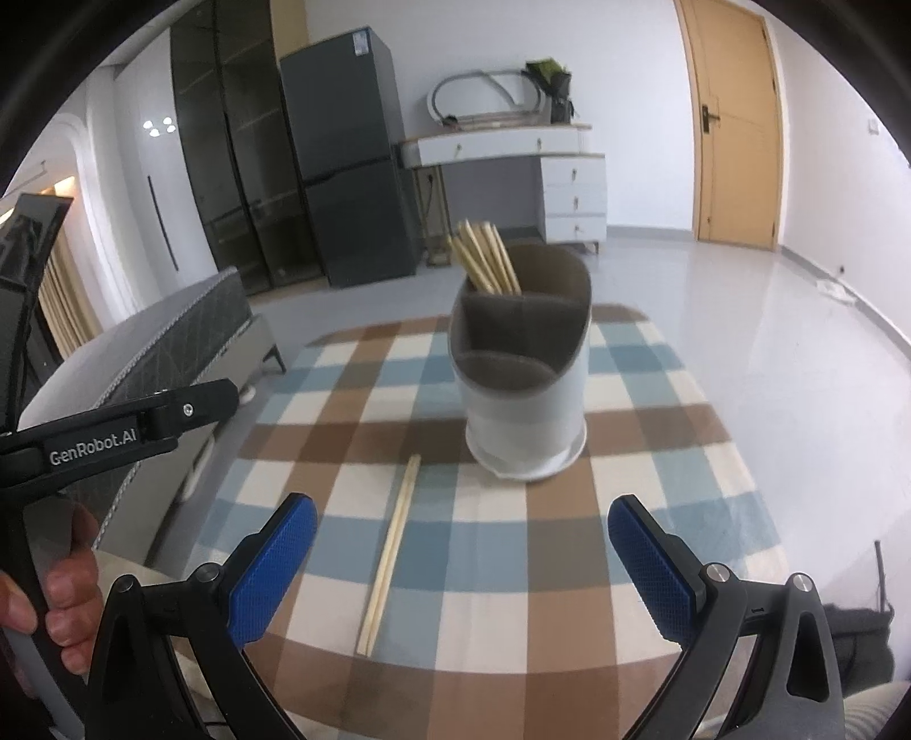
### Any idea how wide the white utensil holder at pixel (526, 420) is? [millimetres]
Roughly 103 millimetres.

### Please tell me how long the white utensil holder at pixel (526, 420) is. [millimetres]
It's about 204 millimetres long.

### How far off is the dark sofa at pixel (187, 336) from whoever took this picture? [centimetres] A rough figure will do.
73 centimetres from the camera.

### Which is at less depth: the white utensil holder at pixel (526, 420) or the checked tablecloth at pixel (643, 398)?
It looks like the white utensil holder is nearer.

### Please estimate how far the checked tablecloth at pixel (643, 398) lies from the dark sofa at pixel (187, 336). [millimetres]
roughly 1038 millimetres

